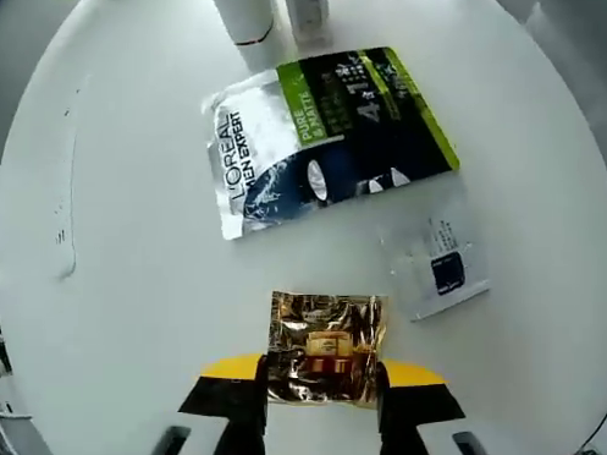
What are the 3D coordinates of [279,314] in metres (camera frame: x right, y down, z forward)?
(-0.013, 0.044, 0.125)

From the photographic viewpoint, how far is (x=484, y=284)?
0.441ft

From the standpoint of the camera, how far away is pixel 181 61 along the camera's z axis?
0.196 meters

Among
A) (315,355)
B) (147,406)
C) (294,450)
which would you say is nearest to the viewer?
(315,355)

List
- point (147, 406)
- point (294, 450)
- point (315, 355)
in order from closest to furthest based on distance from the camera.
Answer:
1. point (315, 355)
2. point (294, 450)
3. point (147, 406)

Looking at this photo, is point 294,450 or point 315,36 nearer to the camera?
point 294,450

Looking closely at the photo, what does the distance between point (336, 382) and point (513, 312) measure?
0.435 feet

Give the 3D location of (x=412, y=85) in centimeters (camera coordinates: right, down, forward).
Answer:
(7.8, -10.7, 15.8)

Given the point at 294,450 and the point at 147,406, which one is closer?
the point at 294,450

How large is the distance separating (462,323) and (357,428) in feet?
0.332

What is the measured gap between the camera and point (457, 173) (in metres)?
0.146

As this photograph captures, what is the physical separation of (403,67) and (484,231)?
0.444ft

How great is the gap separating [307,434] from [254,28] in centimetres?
28.0

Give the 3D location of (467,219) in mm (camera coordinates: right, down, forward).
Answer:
(104, -7, 142)

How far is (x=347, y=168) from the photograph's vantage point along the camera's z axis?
0.501 ft

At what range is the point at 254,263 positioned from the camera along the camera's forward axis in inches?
6.20

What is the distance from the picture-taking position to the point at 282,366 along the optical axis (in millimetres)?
117

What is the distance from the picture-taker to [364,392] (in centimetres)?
10.3

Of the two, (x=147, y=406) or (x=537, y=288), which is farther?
(x=147, y=406)

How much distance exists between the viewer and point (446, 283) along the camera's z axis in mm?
138

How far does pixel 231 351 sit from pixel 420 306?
0.125 m

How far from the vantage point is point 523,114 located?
0.468 feet

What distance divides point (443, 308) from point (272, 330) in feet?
0.340
